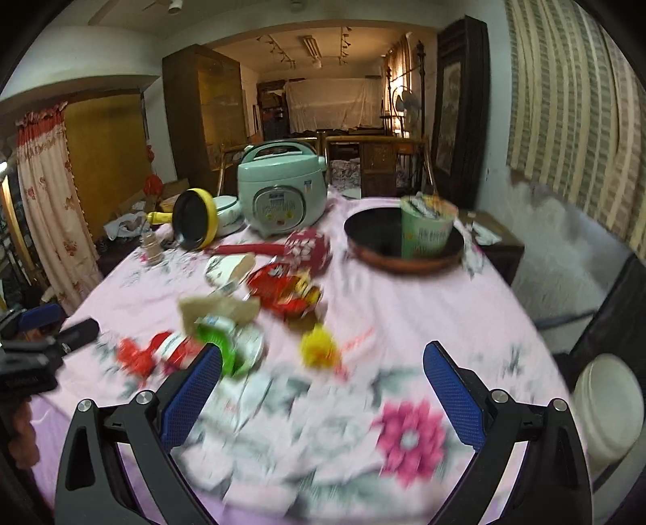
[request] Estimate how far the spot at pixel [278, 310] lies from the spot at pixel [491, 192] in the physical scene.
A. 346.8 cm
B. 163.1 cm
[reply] B. 163.1 cm
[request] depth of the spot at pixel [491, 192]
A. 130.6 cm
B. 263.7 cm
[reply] A. 130.6 cm
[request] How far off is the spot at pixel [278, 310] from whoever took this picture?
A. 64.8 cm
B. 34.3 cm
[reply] B. 34.3 cm
